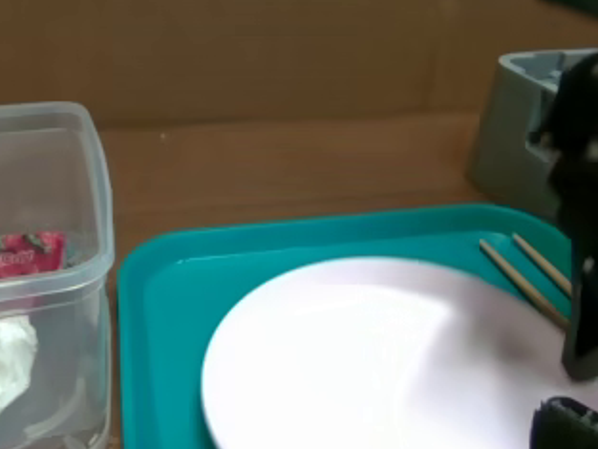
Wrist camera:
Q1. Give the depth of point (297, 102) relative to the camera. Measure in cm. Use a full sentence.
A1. The distance from the camera to point (297, 102) is 62.6 centimetres.

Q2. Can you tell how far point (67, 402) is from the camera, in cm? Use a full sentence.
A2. The depth of point (67, 402) is 25.8 centimetres.

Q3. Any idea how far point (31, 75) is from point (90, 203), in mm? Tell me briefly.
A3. Straight-line distance, point (31, 75) to point (90, 203): 322 millimetres.

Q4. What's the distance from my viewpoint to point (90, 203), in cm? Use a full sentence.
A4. Along the camera's viewing axis, point (90, 203) is 29.3 centimetres out.

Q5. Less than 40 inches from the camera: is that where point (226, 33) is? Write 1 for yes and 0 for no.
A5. 1

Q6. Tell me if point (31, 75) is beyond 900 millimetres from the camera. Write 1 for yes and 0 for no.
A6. 0

